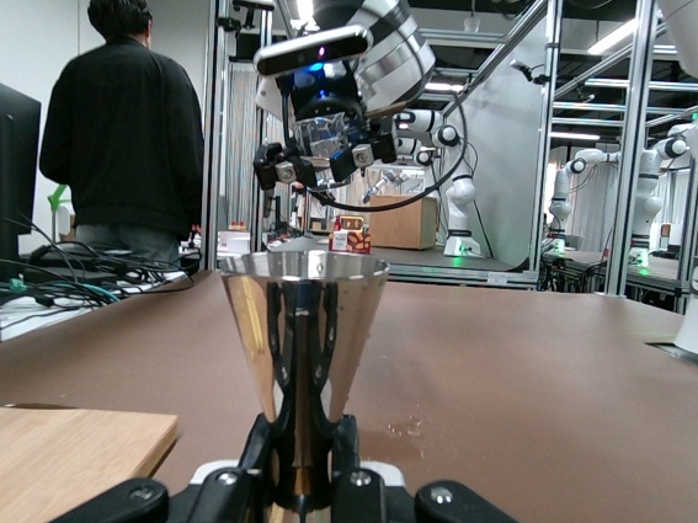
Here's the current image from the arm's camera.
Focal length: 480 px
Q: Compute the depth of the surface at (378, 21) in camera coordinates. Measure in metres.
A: 0.478
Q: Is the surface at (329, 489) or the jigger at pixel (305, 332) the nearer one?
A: jigger at pixel (305, 332)
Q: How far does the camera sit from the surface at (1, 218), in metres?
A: 0.869
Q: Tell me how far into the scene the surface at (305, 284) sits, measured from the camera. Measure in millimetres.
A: 106
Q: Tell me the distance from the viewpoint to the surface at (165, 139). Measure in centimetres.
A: 151.8
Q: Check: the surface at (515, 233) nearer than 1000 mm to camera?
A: No
